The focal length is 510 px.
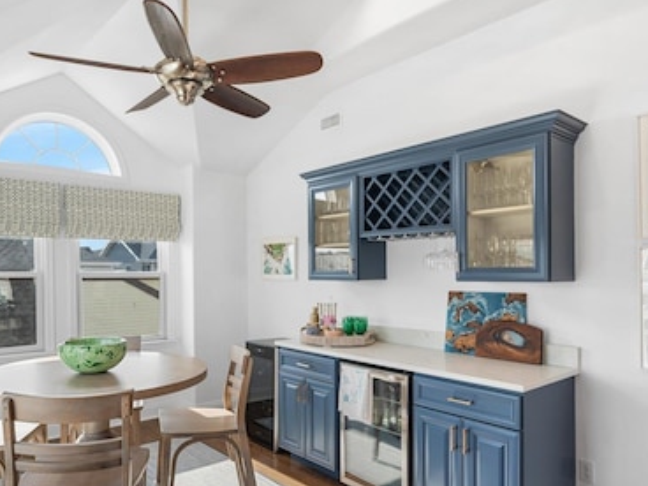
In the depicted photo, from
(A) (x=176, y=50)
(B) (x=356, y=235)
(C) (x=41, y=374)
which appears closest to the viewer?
(A) (x=176, y=50)

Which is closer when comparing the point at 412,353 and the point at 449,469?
the point at 449,469

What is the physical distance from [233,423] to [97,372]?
760 millimetres

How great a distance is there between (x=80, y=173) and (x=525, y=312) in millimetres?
3724

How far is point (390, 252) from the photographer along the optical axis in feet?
12.5

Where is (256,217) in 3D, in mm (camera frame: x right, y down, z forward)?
(-692, -246, 5107)

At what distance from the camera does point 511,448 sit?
2.41 metres

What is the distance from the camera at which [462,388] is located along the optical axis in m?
2.65

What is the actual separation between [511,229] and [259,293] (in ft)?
9.08

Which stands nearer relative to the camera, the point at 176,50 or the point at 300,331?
the point at 176,50

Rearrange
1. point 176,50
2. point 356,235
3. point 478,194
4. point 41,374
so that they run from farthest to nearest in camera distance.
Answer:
point 356,235
point 478,194
point 41,374
point 176,50

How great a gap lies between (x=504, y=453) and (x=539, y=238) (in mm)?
1075

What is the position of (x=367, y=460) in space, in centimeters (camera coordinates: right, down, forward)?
(26, 135, 312)

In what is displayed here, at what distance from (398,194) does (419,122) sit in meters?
0.58

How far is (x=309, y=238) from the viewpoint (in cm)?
408

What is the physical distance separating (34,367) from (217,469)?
1.48 m

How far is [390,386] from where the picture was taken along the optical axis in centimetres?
299

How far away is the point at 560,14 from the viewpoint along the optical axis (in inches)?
114

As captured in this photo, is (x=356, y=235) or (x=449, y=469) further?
(x=356, y=235)

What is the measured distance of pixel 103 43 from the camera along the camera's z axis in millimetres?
3555

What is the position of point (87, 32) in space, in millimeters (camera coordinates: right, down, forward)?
(-1521, -1339, 3245)

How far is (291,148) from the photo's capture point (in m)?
4.70

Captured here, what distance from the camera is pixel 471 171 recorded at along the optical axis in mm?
3026
